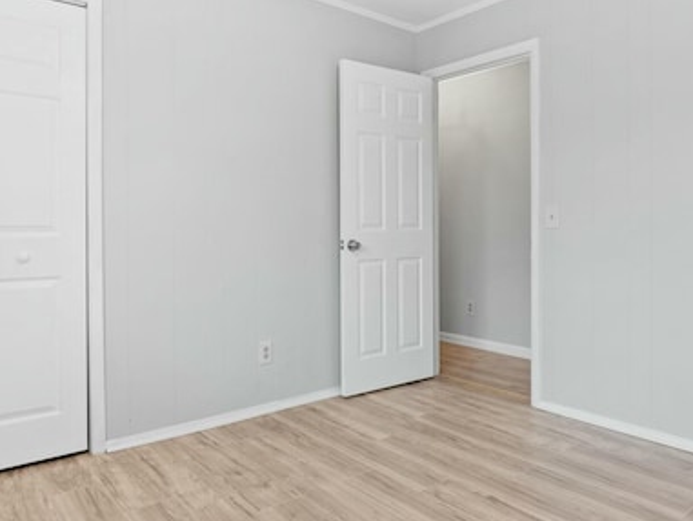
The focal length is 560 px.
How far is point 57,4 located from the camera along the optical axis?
7.91 feet

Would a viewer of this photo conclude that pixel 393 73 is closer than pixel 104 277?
No

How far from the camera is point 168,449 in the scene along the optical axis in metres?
2.68

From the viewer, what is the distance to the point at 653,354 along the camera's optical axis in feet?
9.53

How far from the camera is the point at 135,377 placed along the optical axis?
2710 millimetres

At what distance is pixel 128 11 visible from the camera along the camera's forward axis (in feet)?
8.57

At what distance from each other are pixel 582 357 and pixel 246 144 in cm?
219

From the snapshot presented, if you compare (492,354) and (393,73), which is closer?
(393,73)

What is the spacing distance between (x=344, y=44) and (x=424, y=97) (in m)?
0.67

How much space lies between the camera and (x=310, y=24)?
3.34 metres

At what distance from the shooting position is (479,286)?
5049mm

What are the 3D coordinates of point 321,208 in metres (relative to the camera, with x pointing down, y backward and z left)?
(-0.32, -3.45, 0.16)

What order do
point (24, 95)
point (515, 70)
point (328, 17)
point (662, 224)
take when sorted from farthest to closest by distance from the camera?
point (515, 70) → point (328, 17) → point (662, 224) → point (24, 95)

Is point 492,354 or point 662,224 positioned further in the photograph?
point 492,354

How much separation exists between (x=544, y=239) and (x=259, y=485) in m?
2.07

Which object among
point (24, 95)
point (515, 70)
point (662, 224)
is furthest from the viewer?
point (515, 70)

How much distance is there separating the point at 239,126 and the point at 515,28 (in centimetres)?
176

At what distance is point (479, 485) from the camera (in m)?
2.36

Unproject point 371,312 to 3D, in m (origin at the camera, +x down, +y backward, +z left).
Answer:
(0.32, -3.59, -0.15)

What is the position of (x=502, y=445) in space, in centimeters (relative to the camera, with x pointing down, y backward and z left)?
(89, -280, -75)

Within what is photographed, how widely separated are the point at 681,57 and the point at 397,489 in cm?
238

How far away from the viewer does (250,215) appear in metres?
3.11

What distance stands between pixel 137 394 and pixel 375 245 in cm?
166
